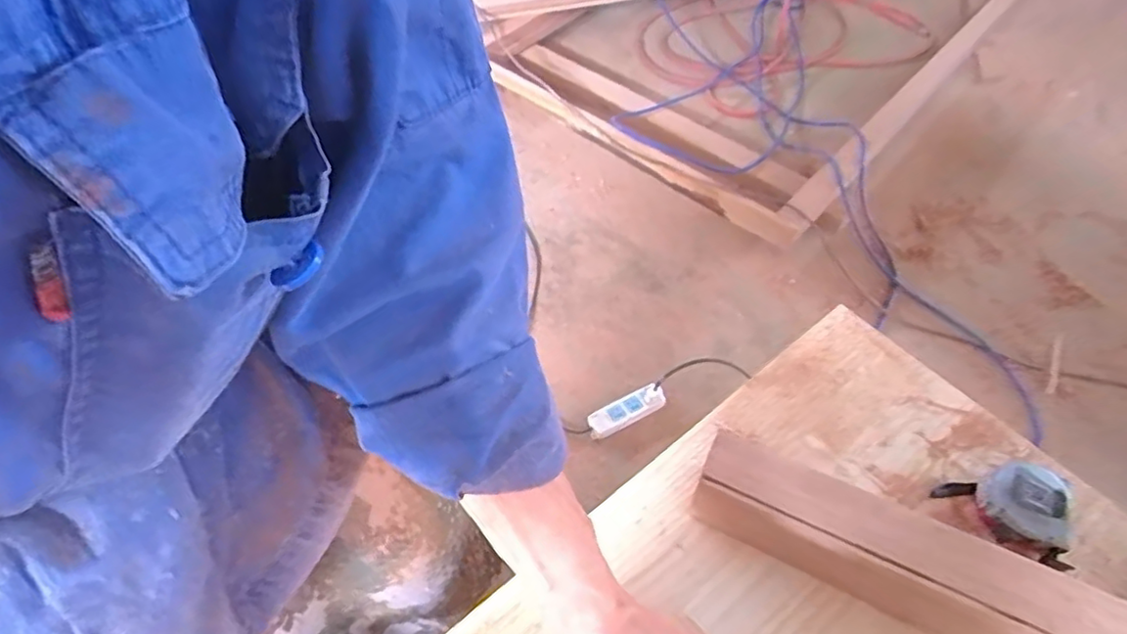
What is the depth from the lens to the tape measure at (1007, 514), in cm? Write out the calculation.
Edges: (935, 487), (1069, 550)
Real size across the line of sight ≈ 11.9 cm
Size in the image = √((1069 - 935)² + (550 - 487)²) = 148 px
Focal length ≈ 620 px
Depth = focal length · real size / size in the image = 620 · 11.9 / 148 = 49.9 cm
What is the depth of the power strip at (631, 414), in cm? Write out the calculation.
Edges: (590, 431), (664, 394)
Real size across the line of sight ≈ 18.1 cm
Size in the image = √((664 - 590)² + (431 - 394)²) = 83 px
Depth = focal length · real size / size in the image = 620 · 18.1 / 83 = 135.2 cm
